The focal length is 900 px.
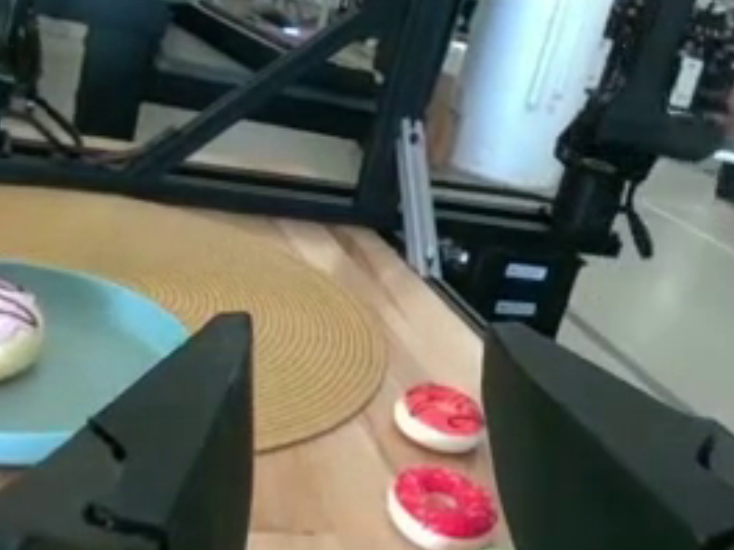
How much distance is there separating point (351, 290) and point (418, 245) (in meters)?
0.097

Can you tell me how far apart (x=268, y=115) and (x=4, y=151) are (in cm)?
24.9

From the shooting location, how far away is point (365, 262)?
563mm

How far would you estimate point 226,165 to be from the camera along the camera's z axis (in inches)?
25.33

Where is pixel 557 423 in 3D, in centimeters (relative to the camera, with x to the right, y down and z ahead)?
(1.8, 1.4, 8.8)

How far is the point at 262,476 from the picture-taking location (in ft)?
1.178

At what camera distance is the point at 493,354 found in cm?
10.6

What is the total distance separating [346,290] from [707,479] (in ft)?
1.462

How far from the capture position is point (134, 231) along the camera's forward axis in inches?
20.07

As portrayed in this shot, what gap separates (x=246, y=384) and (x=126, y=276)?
1.291 ft

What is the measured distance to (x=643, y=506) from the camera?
0.074m

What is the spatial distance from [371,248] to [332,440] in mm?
210

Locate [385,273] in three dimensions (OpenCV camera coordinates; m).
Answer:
(0.010, -0.002, 0.555)

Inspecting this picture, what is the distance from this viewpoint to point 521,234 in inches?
29.54

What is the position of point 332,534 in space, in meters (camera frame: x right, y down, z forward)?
(-0.014, 0.095, 0.341)

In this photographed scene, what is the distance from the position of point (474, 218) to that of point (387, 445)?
0.364m

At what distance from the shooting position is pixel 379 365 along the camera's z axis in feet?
1.489

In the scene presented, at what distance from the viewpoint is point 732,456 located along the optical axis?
76 mm
